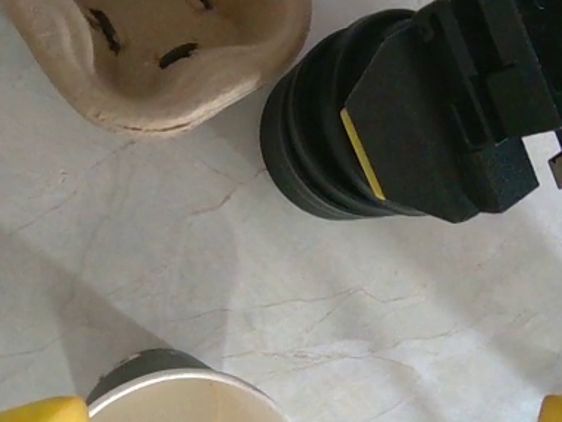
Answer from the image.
Input: Distance of the spot at pixel column 346, row 6 relative to the spot at pixel column 80, row 262, in metres? Roughly is fine.
Output: approx. 0.20 m
Input: More than 0.2 m between the camera and the spot at pixel column 323, row 326? Return a boolean.
Output: true
Input: Is it the spot at pixel column 80, row 262 or the spot at pixel column 346, row 6 that's farther from the camera?
Output: the spot at pixel column 346, row 6
Input: So how far away from us is the spot at pixel column 298, row 391 in this picture, in metres? Roughly is fine.
Output: approx. 0.31 m
